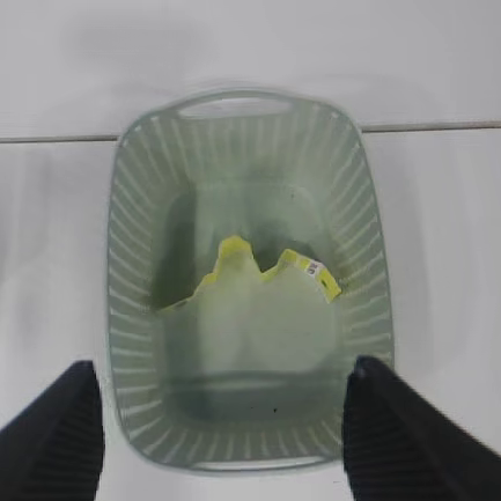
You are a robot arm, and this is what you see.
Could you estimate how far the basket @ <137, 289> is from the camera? approximately 35.7 centimeters
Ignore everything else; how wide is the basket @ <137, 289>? approximately 15.5 centimeters
